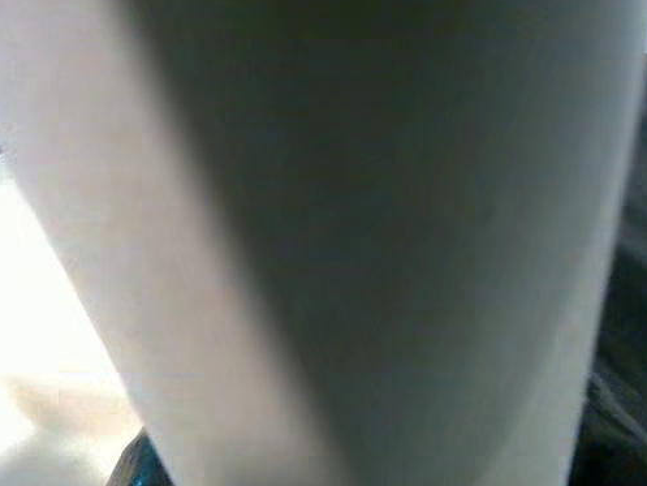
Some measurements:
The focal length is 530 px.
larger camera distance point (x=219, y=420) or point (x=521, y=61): point (x=521, y=61)
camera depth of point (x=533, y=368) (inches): 2.6
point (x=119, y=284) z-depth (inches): 2.5
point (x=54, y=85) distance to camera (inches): 2.8
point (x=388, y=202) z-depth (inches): 2.0
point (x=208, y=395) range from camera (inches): 2.3
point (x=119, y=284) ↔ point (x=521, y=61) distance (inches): 2.7
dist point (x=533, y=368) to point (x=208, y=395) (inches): 1.6
